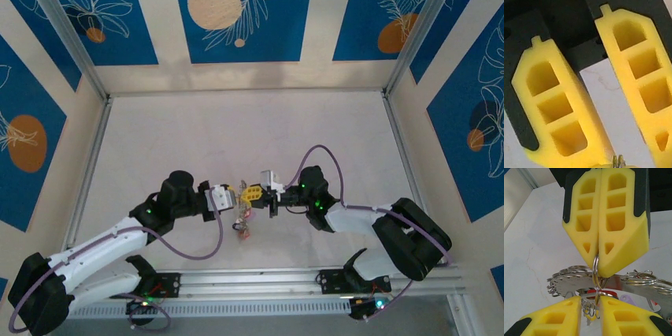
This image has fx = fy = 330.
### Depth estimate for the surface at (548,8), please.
~13.4 centimeters

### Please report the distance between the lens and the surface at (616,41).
~11.6 centimeters

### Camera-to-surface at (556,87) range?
~11.8 centimeters

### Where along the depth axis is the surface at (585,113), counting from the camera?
~11.5 centimeters

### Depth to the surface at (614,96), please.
~45.4 centimeters

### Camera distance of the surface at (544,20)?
~13.8 centimeters

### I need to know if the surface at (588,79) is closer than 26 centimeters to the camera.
no

